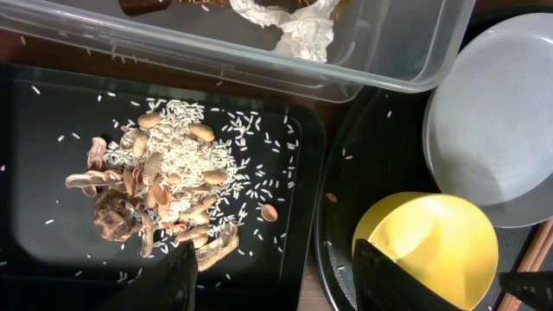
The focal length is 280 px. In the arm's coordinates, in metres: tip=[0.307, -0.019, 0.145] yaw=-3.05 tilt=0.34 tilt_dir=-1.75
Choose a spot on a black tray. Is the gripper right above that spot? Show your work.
Black tray: pixel (45, 249)
Going straight down, the gripper lands at: (259, 172)
Gap right in the image ≈ -0.181 m
Gap up in the image ≈ -0.065 m
Image right, in the arm's axes = (cos(yaw), sin(yaw)) = (cos(-3.05), sin(-3.05)) = (-0.996, -0.091)
Image up, in the arm's axes = (-sin(yaw), cos(yaw)) = (0.091, -0.996)
Move = gap right · image right + gap up · image up = -0.181 · (-0.996, -0.091) + (-0.065) · (0.091, -0.996) = (0.174, 0.081) m
Target = tip + move = (0.307, -0.019) + (0.174, 0.081) = (0.481, 0.062) m
Distance to move = √(0.174² + 0.081²) = 0.192 m
Lined up (within 0.02 m)? 0.192 ≥ 0.02, so no
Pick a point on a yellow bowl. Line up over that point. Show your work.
Yellow bowl: pixel (430, 230)
Going straight down, the gripper lands at: (259, 172)
Gap right in the image ≈ 0.165 m
Gap up in the image ≈ -0.057 m
Image right, in the arm's axes = (cos(yaw), sin(yaw)) = (cos(-3.05), sin(-3.05)) = (-0.996, -0.091)
Image up, in the arm's axes = (-sin(yaw), cos(yaw)) = (0.091, -0.996)
Move = gap right · image right + gap up · image up = 0.165 · (-0.996, -0.091) + (-0.057) · (0.091, -0.996) = (-0.170, 0.042) m
Target = tip + move = (0.307, -0.019) + (-0.170, 0.042) = (0.137, 0.023) m
Distance to move = √((-0.170)² + 0.042²) = 0.175 m
Lined up before the move (within 0.02 m)? 0.175 ≥ 0.02, so no
